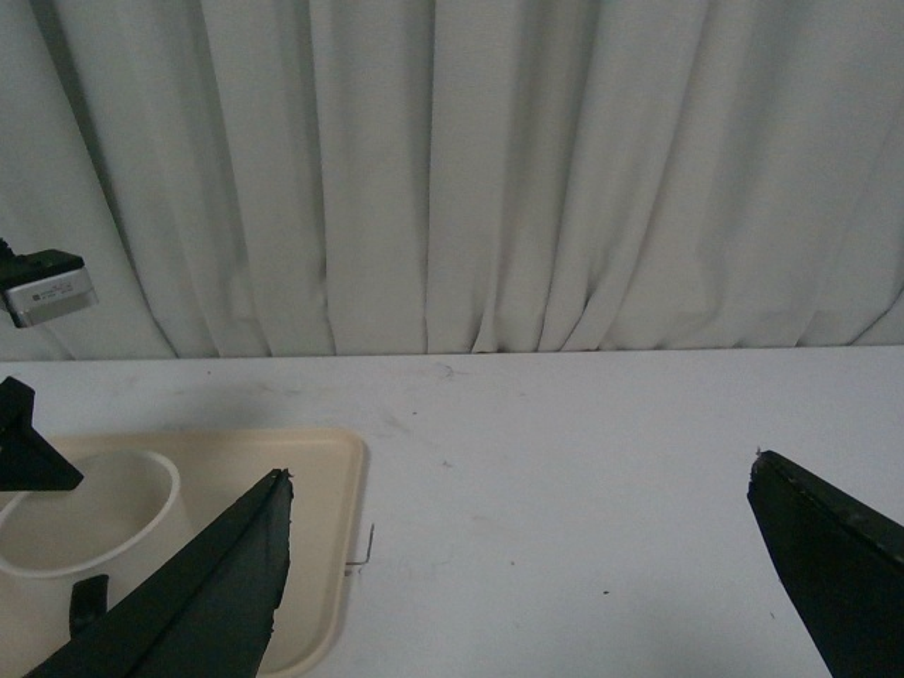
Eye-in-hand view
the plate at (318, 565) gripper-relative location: Left: 10.2 cm; down: 25.7 cm; forward: 18.4 cm.
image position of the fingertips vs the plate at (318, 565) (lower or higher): Higher.
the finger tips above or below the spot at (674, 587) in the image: Above.
